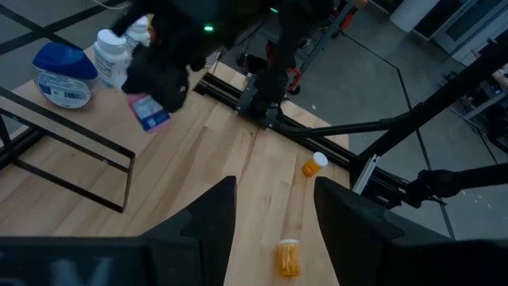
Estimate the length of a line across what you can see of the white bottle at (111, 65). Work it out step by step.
Physical span ~ 8.7 cm
Opposite edges: (110, 31), (113, 86)
Apparent span = sqrt((113 - 110)**2 + (86 - 31)**2) = 55 px
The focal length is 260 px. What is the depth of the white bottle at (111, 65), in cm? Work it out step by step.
Distance = focal length * physical span / apparent span = 260 * 8.7 / 55 = 41.1 cm
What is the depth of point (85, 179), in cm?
47.4
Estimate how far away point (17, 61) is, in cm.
154.0
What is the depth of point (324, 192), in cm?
9.3
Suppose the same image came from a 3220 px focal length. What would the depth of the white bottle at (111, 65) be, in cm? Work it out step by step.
Distance = focal length * physical span / apparent span = 3220 * 8.7 / 55 = 509.3 cm
